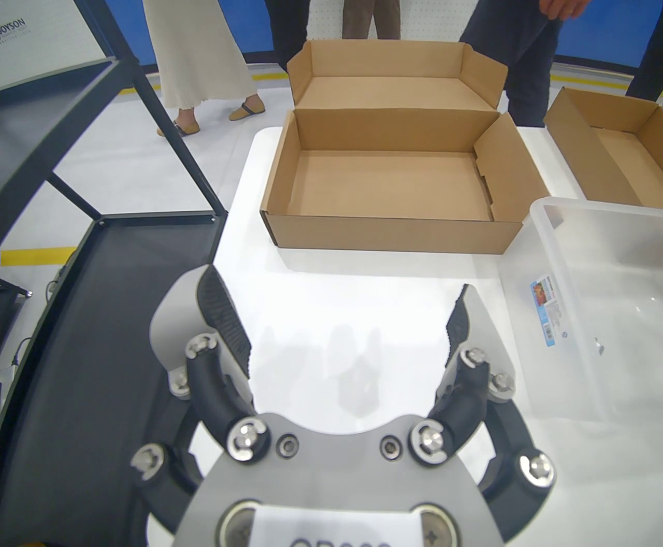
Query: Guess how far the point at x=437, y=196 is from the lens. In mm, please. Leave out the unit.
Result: 358
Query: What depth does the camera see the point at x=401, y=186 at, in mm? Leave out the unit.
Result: 369
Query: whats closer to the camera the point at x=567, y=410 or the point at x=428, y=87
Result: point at x=567, y=410
